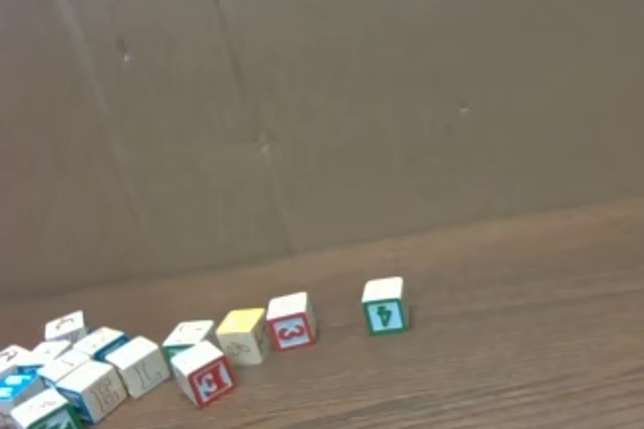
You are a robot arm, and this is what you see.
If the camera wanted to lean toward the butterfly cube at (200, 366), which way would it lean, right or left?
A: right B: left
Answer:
B
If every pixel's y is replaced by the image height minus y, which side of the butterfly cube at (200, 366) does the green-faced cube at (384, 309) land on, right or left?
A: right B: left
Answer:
A
